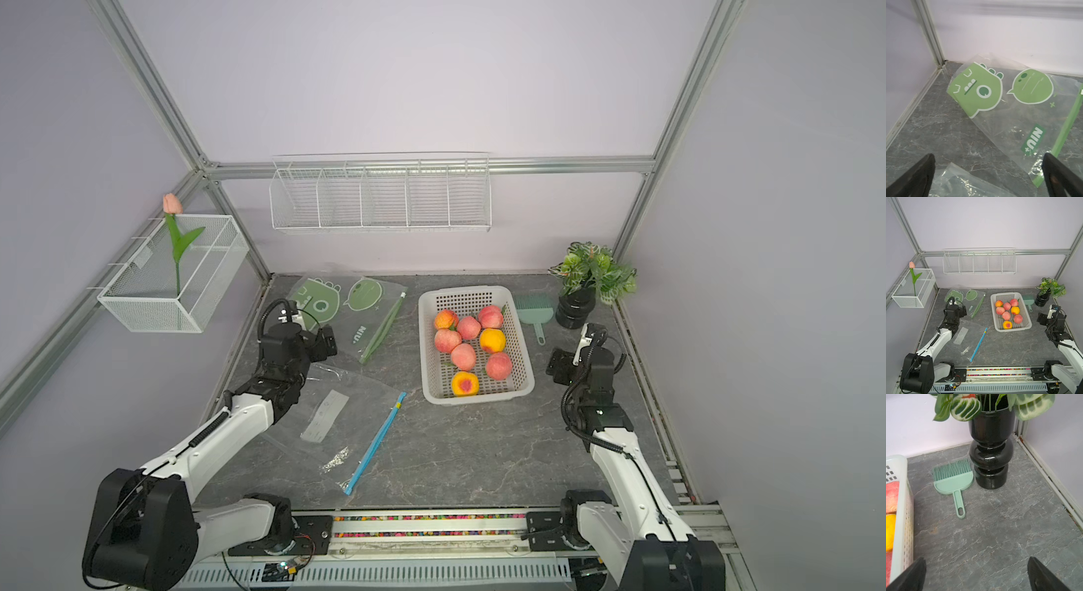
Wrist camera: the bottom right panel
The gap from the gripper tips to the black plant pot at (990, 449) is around 21 centimetres.
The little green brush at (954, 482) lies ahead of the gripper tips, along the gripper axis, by 27 centimetres.
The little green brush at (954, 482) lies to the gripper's left.
